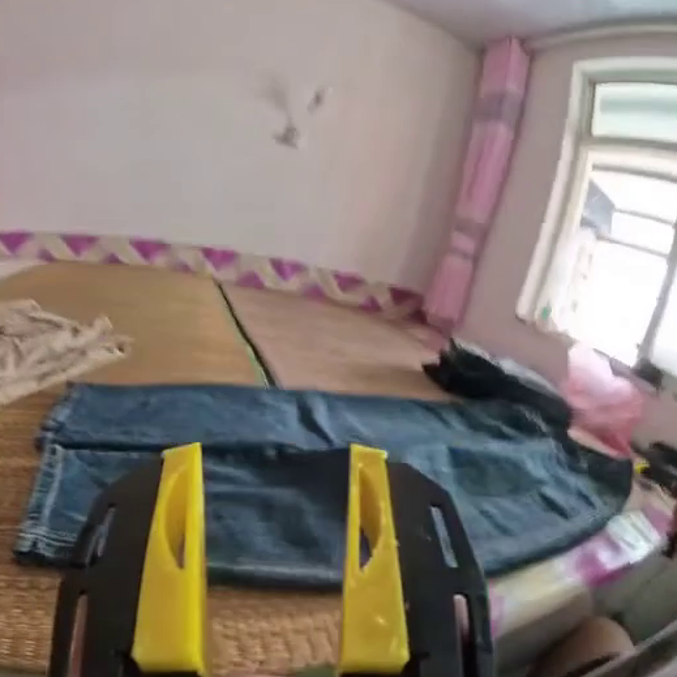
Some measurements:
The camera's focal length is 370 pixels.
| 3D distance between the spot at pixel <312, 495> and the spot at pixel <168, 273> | 200 cm |
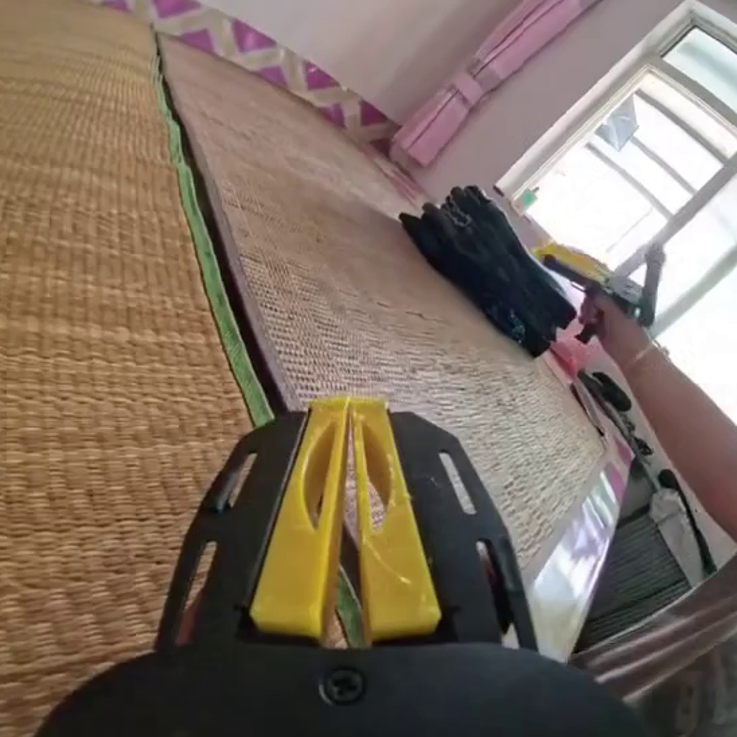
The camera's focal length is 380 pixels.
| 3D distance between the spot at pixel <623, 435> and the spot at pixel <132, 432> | 191 cm |
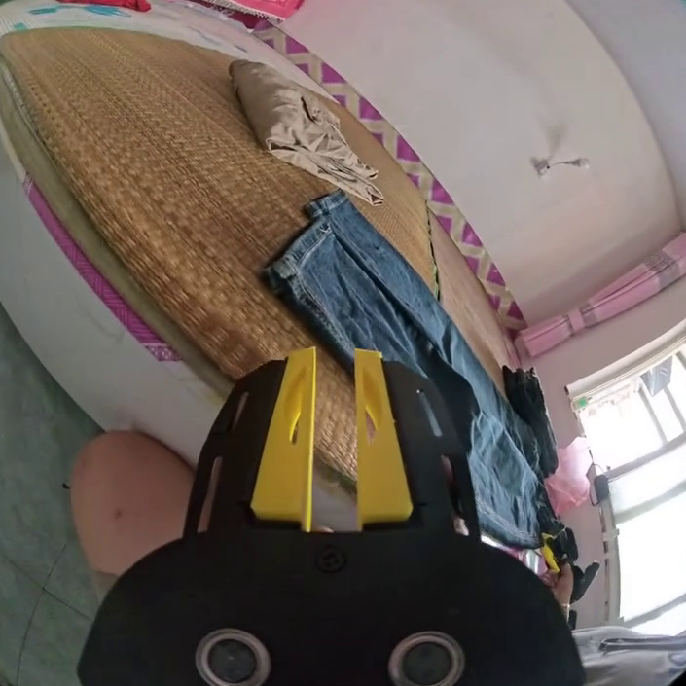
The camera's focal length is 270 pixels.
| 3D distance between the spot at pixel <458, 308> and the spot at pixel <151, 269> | 110 cm |
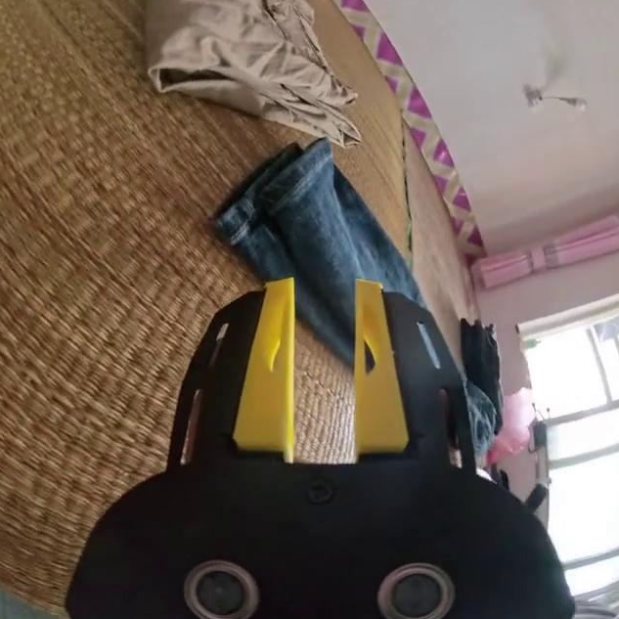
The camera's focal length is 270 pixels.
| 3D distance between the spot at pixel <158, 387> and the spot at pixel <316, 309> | 18 cm |
